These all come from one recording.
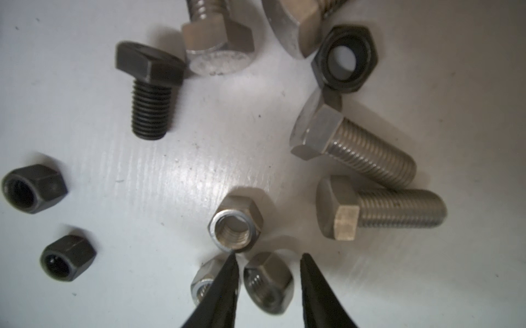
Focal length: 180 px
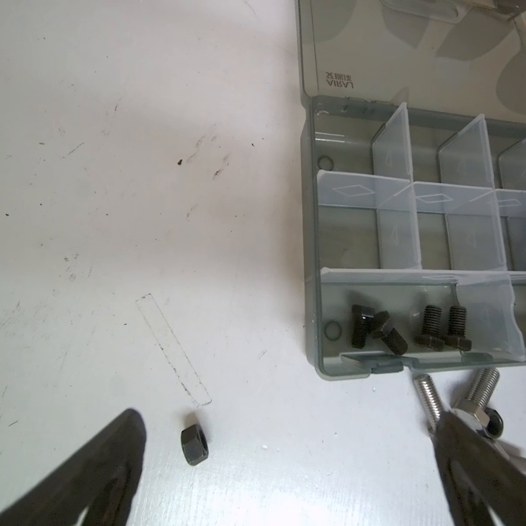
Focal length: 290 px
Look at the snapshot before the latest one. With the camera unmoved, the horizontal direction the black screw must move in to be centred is right.
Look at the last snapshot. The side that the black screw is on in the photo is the right.
